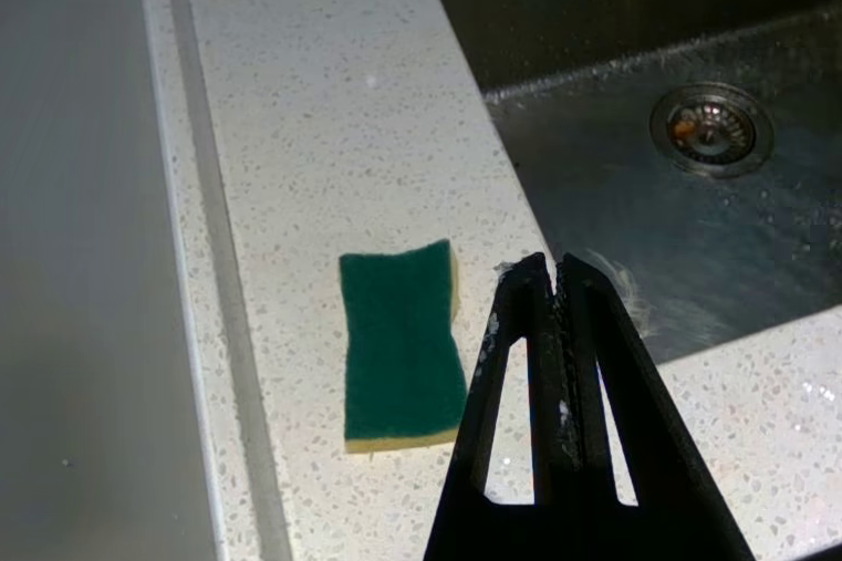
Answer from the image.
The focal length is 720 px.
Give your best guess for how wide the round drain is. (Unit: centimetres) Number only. 12
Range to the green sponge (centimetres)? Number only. 33
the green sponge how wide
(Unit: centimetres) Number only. 5
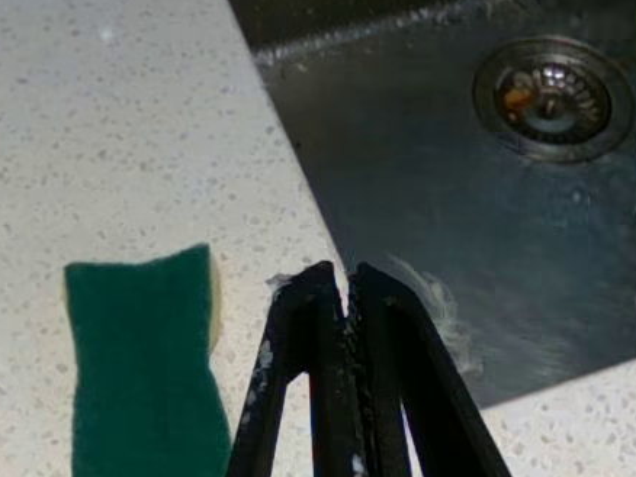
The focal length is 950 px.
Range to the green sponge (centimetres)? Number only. 33
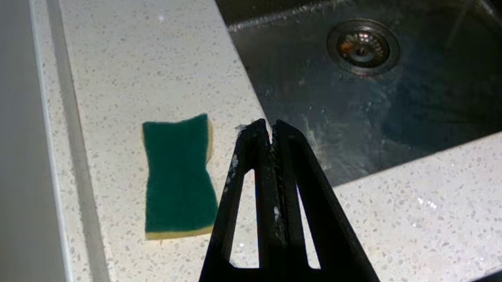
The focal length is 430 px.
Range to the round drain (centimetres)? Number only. 71
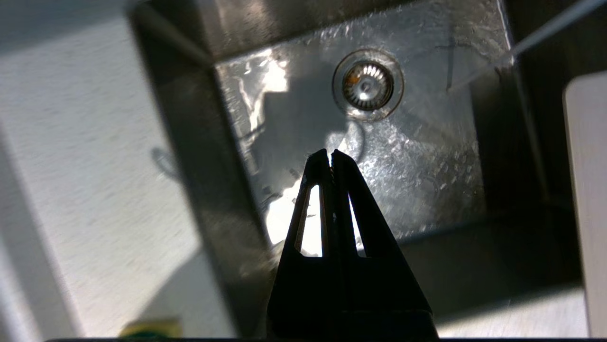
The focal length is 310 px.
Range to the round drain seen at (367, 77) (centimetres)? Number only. 53
